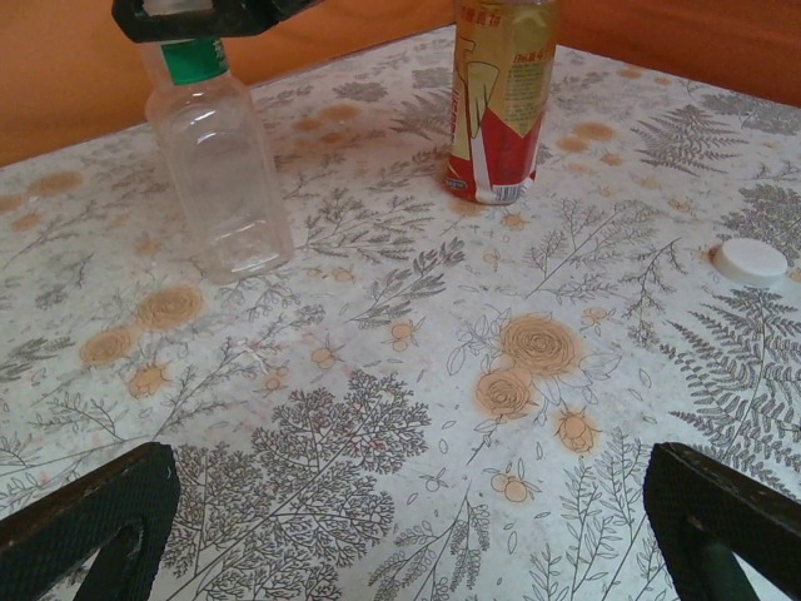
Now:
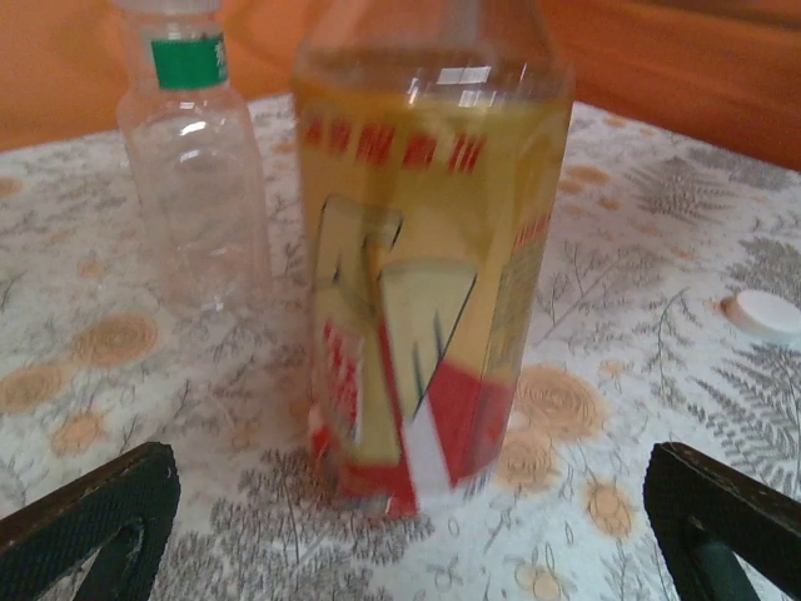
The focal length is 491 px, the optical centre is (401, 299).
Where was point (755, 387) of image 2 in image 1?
[728, 327]
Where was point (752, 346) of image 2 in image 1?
[733, 290]
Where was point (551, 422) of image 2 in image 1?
[533, 362]
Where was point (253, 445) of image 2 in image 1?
[283, 386]
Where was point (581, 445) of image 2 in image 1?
[558, 381]
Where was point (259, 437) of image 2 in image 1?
[288, 380]
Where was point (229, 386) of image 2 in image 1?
[262, 340]
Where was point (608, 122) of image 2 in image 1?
[623, 73]
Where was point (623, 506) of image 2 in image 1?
[589, 429]
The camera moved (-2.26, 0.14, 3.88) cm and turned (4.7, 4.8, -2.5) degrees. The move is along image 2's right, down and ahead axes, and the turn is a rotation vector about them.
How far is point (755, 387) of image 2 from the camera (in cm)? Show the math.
In image 1: (728, 327)
Lens distortion: small
Corrected for the turn = (728, 327) rotated by (-4.7, -4.8, 2.5) degrees = (672, 378)
Parallax in x = 672 - 755 = -83 px
Pixels from centre = 672 - 401 = 271 px
Depth = (focal length · move right - pixels from centre · move ahead) / parallax = (491 · (-2.26) - 271 · 3.88) / (-83) = (-1109.66 - 1051.48) / (-83) = -2161.14 / (-83) = 26.0 cm
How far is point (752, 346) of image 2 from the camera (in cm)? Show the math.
In image 1: (733, 290)
Lens distortion: small
Corrected for the turn = (733, 290) rotated by (-4.7, -4.8, 2.5) degrees = (676, 343)
Parallax in x = 676 - 752 = -76 px
Pixels from centre = 676 - 401 = 275 px
Depth = (focal length · move right - pixels from centre · move ahead) / parallax = (491 · (-2.26) - 275 · 3.88) / (-76) = (-1109.66 - 1067) / (-76) = -2176.66 / (-76) = 28.6 cm
